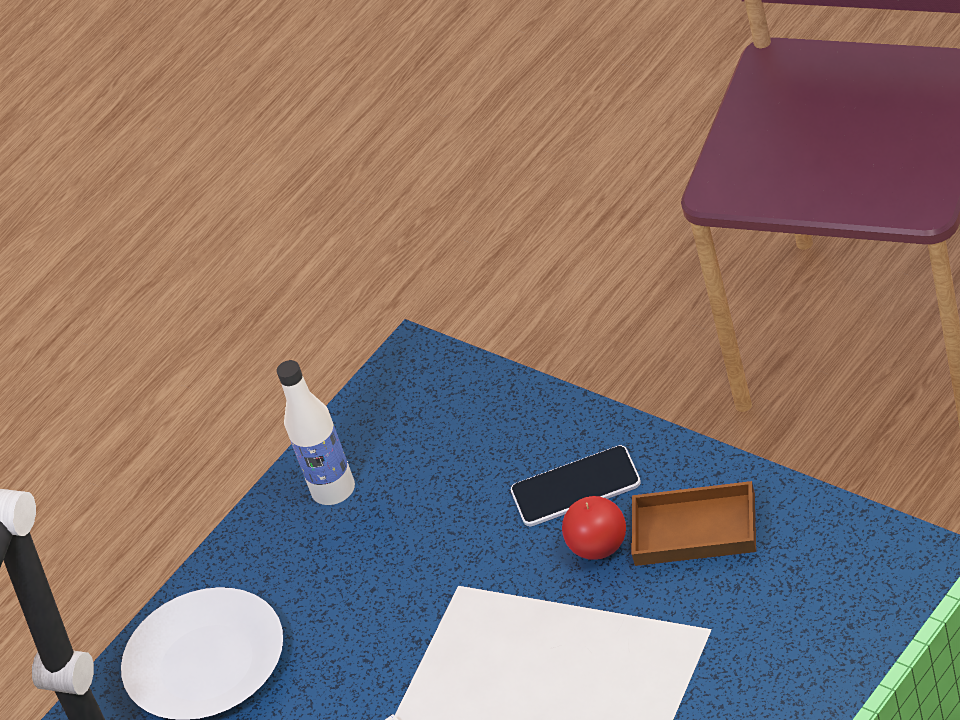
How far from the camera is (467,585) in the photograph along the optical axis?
421.7 centimetres

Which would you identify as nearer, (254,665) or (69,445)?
(254,665)

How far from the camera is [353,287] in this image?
5.870 metres

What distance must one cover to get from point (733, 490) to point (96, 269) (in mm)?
2135

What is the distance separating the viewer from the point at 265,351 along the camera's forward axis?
19.048 feet

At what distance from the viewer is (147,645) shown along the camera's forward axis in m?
4.247

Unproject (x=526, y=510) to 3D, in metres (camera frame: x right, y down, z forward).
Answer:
(0.060, 0.194, 4.273)

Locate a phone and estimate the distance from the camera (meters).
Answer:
(574, 484), 4.286 meters

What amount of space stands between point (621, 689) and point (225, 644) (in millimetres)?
533

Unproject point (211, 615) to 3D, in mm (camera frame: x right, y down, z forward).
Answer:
(-345, 329, 4266)

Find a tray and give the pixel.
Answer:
[693,523]

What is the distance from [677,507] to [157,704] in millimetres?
704

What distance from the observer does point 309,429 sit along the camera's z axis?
4268 mm

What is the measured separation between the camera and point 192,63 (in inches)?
252.42

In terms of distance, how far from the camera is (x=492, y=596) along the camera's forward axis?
4194mm

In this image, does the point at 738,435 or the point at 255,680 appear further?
the point at 738,435

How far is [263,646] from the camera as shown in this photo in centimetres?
420.7

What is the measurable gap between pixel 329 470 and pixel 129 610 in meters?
1.217
